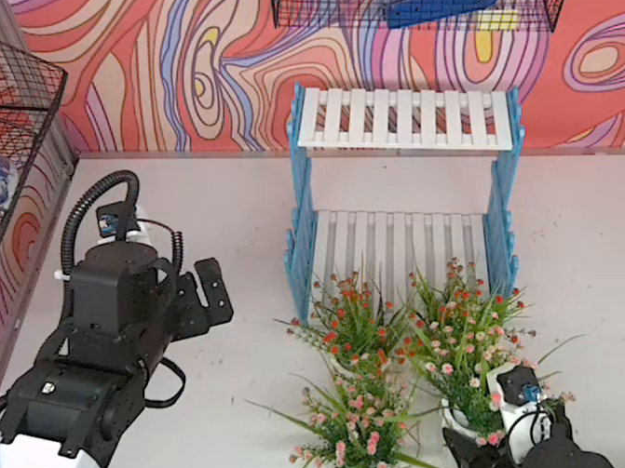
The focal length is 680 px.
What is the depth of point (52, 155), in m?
1.22
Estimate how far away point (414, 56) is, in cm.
111.8
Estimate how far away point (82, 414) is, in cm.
48.8
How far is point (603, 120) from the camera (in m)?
1.23
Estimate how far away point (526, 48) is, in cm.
111.1
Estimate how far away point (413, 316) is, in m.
0.86
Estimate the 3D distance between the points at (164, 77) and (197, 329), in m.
0.61
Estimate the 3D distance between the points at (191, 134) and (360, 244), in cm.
39.3
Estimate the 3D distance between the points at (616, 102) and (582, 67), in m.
0.10
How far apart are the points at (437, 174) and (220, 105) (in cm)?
39.6
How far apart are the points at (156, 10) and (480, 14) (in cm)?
50.7
